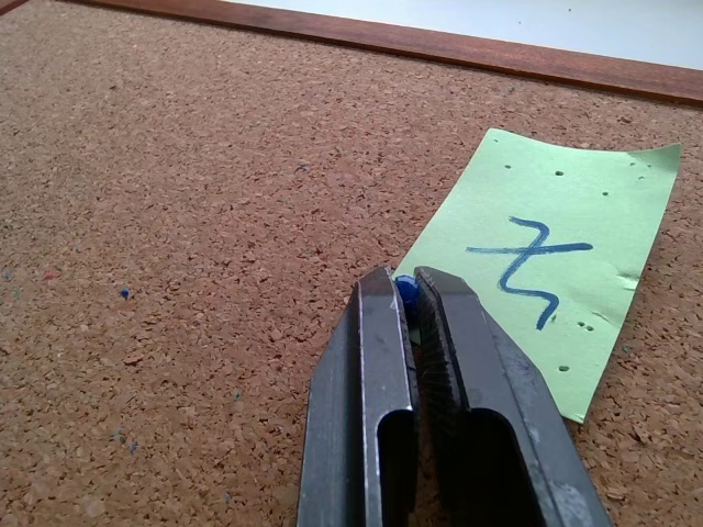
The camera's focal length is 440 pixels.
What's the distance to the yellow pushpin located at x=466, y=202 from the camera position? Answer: No yellow pushpin in view
Point to the green note, then give the depth in centimeters. Answer: x=548, y=251, 10.5 cm
Give a pixel on the blue pushpin, and its distance along the optical axis in centimeters. Answer: x=404, y=286, 9.6 cm
